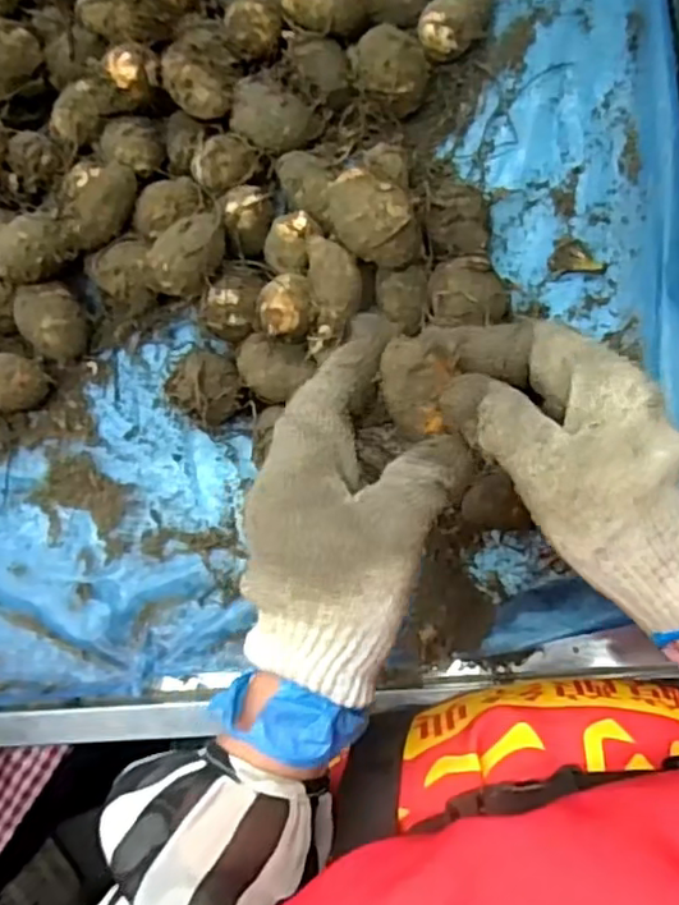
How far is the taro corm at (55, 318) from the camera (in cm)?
48.0
